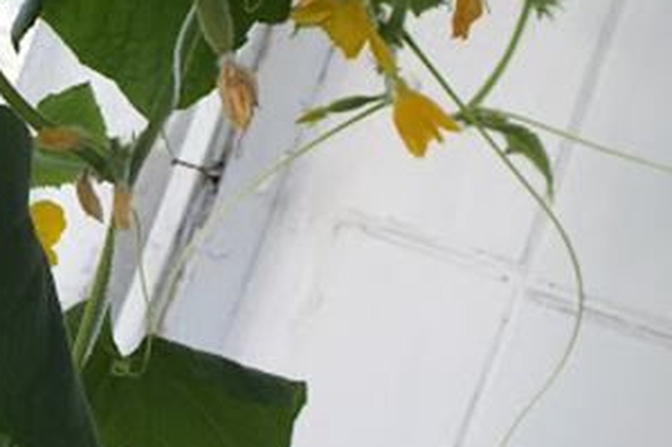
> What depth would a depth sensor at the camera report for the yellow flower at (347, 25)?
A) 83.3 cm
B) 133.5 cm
A
